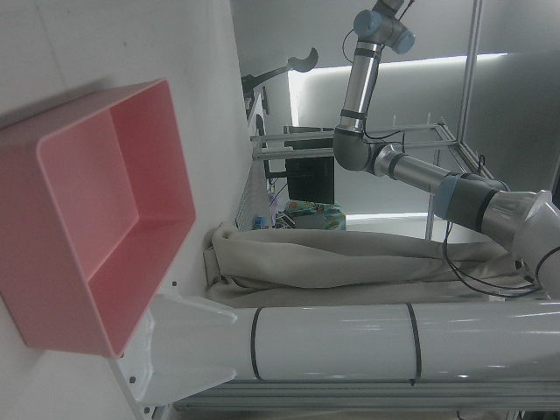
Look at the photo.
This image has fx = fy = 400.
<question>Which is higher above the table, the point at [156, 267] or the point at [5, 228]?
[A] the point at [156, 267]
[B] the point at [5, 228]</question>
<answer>[A]</answer>
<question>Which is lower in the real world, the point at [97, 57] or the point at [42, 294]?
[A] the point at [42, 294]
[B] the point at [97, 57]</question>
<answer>[B]</answer>
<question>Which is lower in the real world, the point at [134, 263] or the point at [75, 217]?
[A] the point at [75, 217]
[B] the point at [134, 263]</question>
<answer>[A]</answer>
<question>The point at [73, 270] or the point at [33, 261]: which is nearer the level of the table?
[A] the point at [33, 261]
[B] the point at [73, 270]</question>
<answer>[A]</answer>
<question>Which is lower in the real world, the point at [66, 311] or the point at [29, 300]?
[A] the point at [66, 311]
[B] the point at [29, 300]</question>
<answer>[B]</answer>
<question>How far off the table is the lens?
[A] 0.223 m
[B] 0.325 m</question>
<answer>[B]</answer>
